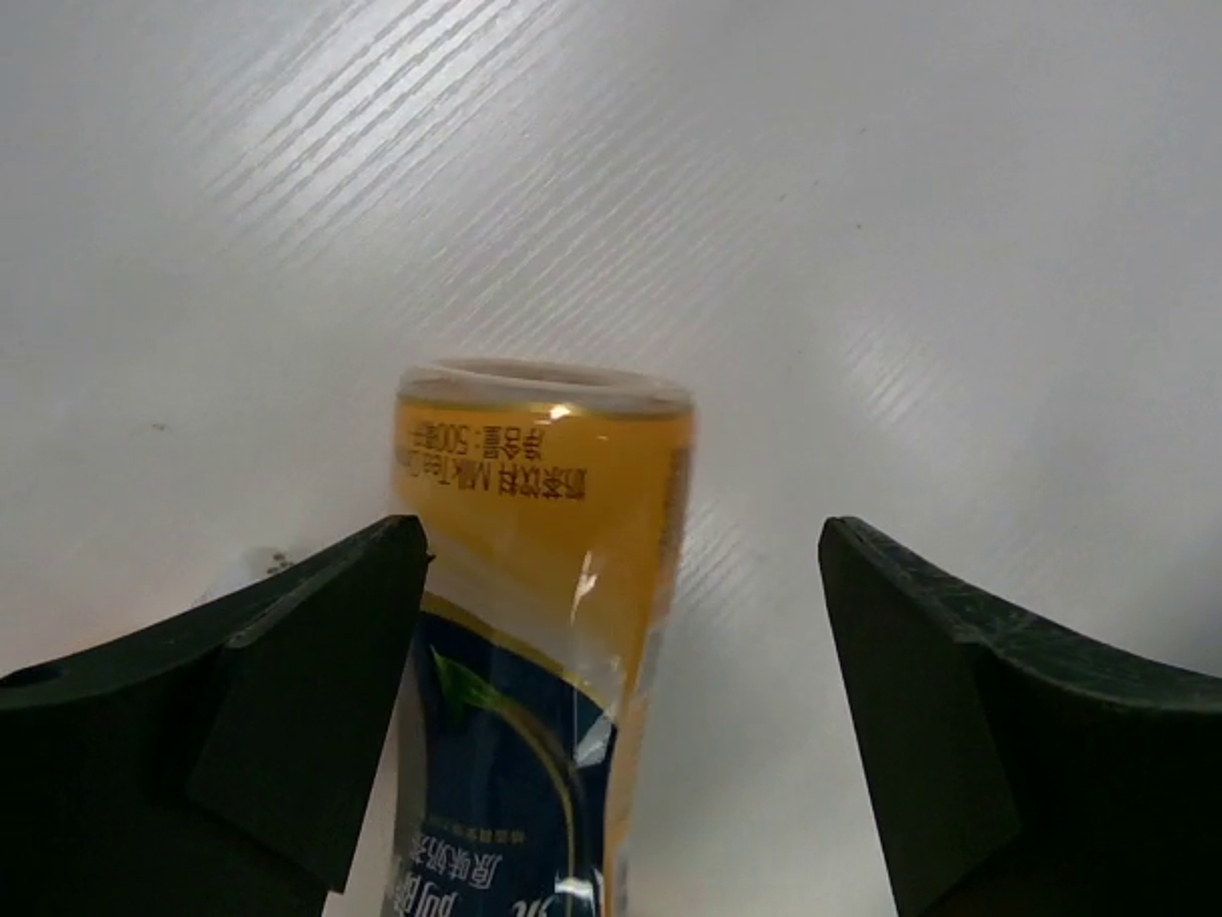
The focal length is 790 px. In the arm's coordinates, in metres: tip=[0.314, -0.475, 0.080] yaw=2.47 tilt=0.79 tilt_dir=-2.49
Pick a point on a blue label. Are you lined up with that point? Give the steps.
Blue label: at (499, 767)
Where the gripper would land if lowered vertically: (617, 531)
Error right in the picture ≈ -0.023 m
Error up in the picture ≈ -0.043 m
Picture right, in the arm's axes = (cos(yaw), sin(yaw)) = (cos(2.47), sin(2.47)) = (-0.783, 0.622)
Picture up, in the arm's axes = (-sin(yaw), cos(yaw)) = (-0.622, -0.783)
Move = error right · picture right + error up · picture up = -0.023 · (-0.783, 0.622) + (-0.043) · (-0.622, -0.783) = (0.045, 0.019) m
Target = tip + move = (0.314, -0.475) + (0.045, 0.019) = (0.359, -0.456) m
Distance to move = √(0.045² + 0.019²) = 0.049 m
Lined up (within 0.02 m)? 0.049 ≥ 0.02, so no
